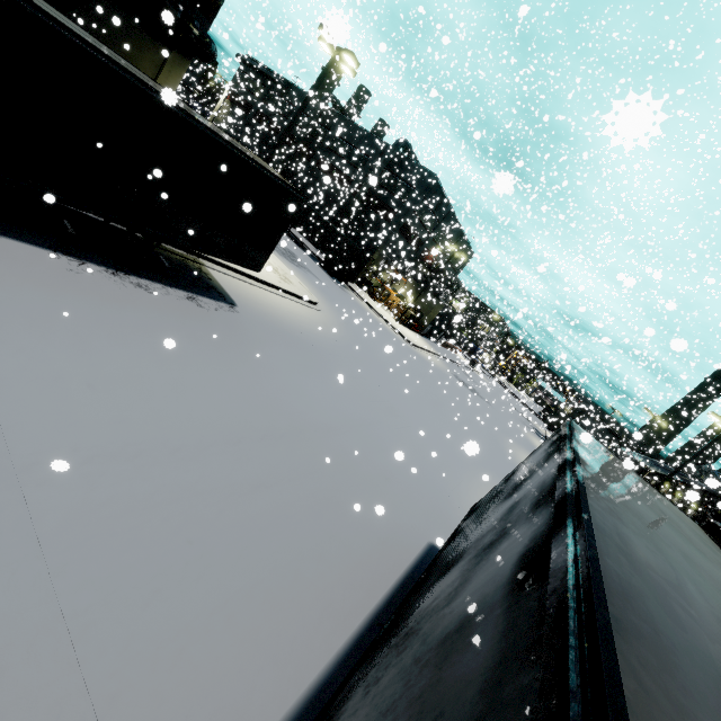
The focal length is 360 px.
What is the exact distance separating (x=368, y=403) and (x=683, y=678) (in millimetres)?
12239

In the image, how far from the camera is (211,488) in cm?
551

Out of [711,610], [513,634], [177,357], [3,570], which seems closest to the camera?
[513,634]

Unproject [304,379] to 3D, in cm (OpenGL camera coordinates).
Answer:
(-174, -58, -1125)

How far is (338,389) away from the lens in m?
12.5

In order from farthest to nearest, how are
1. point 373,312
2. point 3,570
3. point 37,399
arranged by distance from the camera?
point 373,312, point 37,399, point 3,570

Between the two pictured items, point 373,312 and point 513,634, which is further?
point 373,312

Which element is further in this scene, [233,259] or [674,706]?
[233,259]

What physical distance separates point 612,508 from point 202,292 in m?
11.4

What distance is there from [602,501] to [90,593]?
4.69m

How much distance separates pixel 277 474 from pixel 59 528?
3.43m

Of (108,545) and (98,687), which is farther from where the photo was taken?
(108,545)

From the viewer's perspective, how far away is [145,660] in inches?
134

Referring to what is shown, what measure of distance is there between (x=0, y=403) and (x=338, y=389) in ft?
29.2

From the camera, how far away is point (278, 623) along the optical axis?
14.9ft

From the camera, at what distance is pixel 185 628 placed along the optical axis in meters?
3.84

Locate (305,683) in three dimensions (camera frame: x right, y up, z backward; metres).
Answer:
(-0.64, -3.76, -4.20)

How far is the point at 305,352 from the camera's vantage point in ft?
43.7

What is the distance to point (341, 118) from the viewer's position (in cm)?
4641

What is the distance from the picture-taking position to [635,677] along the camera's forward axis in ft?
3.37

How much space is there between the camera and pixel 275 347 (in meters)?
11.7

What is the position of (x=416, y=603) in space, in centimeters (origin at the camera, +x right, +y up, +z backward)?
(59, -258, -383)

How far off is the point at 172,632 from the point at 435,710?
346 centimetres
